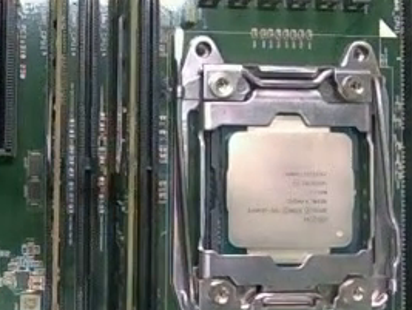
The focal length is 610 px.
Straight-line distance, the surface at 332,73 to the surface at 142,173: 73 millimeters.
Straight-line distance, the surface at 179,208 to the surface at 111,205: 23 millimeters.
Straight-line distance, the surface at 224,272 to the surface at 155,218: 29 millimeters.
